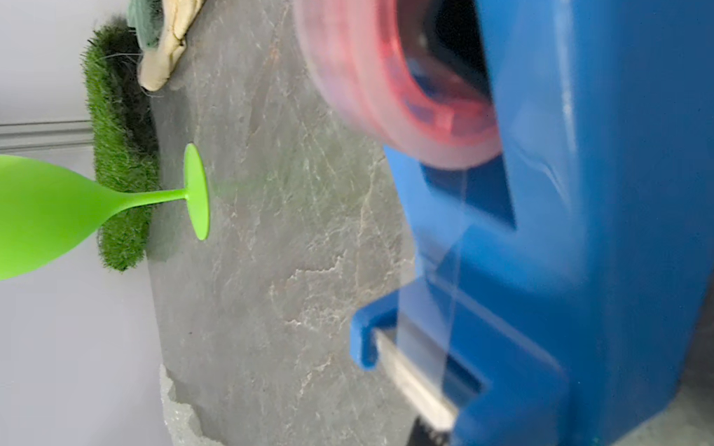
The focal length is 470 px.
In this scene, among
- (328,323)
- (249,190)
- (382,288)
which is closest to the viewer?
(382,288)

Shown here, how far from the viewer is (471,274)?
0.083m

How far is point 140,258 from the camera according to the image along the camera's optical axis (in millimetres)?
791

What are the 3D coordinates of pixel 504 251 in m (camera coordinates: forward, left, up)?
(0.073, -0.024, -0.004)

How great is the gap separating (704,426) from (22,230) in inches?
14.84

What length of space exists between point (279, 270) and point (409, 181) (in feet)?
0.617

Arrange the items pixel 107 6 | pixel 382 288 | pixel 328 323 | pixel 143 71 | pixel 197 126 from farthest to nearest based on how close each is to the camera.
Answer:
pixel 107 6, pixel 143 71, pixel 197 126, pixel 328 323, pixel 382 288

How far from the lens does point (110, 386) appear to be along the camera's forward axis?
80.0cm

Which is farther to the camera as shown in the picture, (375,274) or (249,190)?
(249,190)

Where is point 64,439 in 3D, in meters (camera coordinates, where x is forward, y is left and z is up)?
(0.771, 0.390, -0.270)

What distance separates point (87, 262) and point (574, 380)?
2.850 ft

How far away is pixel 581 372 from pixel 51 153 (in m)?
0.917

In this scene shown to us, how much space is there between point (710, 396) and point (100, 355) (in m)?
0.857

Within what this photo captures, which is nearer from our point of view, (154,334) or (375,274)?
(375,274)

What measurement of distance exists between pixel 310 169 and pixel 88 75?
48.6cm

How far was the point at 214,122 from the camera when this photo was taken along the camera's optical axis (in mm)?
340

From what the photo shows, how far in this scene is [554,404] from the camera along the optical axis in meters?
0.071

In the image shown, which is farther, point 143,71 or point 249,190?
point 143,71

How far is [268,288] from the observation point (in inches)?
11.44

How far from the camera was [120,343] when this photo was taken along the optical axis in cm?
81.4

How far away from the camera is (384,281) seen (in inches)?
6.78

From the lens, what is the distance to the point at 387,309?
0.093 metres

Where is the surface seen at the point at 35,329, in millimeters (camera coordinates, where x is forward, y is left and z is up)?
(786, 444, -133)
